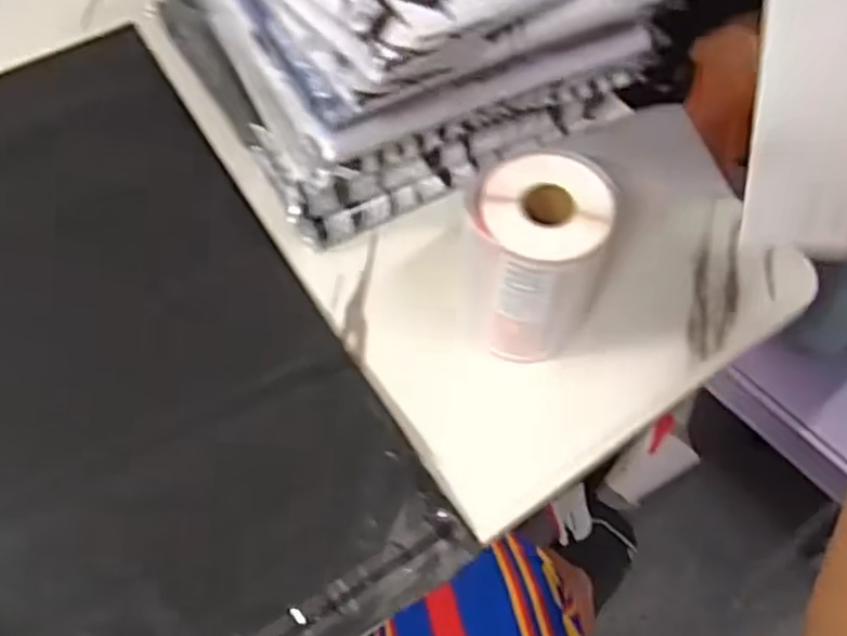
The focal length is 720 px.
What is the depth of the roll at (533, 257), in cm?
39.8
